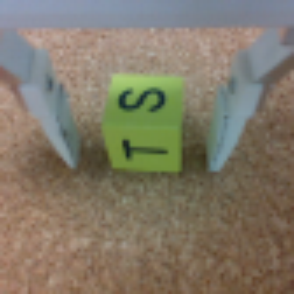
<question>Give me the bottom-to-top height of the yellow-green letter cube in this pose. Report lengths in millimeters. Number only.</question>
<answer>34</answer>
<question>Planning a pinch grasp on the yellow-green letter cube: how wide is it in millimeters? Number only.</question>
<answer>34</answer>
